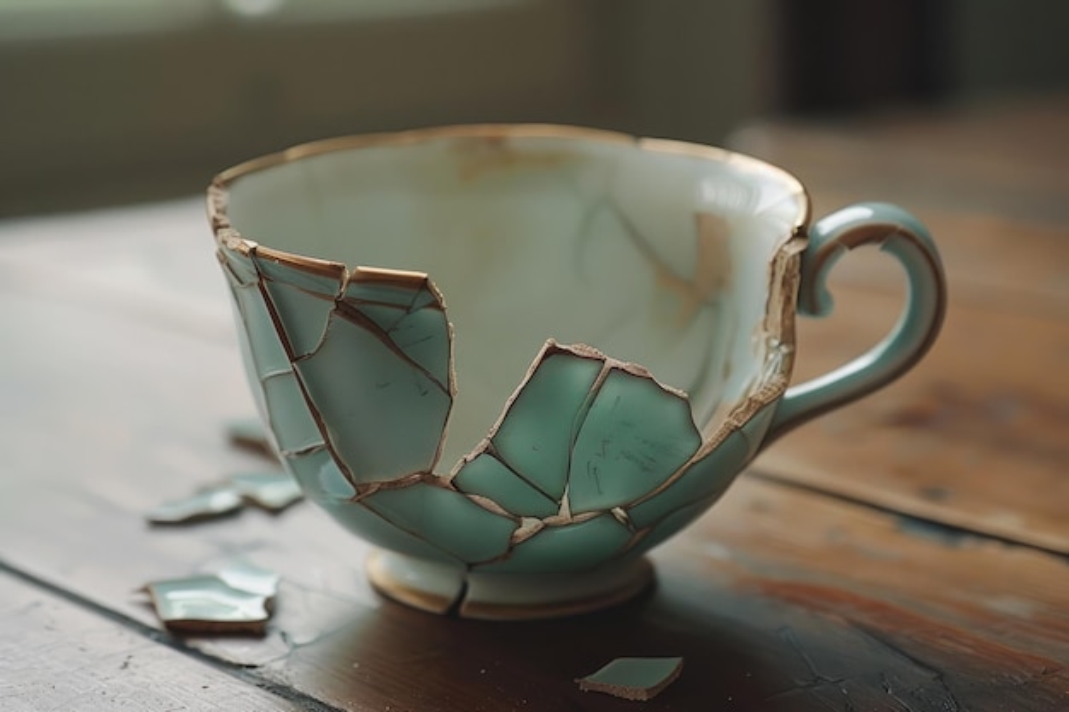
Is point (690,496) more in the foreground than point (1028,415)? Reply YES or NO.
Answer:
YES
Does the cup foot base @ (504,589) lie beyond 75 centimeters of the camera? Reply YES or NO.
Answer:
NO
The cup foot base @ (504,589) and the ceramic shard @ (374,374): distance? Report lengths in cm. Leave out the unit.
Answer:
4.6
What depth does the camera see the ceramic shard @ (374,374) at? Report lengths in cm. Leave out the unit.
Answer:
33.0
camera to point (101,507) distance pls
Report lengths in cm. Leave out the unit.
Answer:
40.5
How far away from the viewer does point (745,294) sit? Report lengths in cm. Leave out the unit.
Answer:
37.8
Any idea how far point (101,507) is from point (690,496)? Report lengths in cm. Leave out the unit.
Answer:
11.6
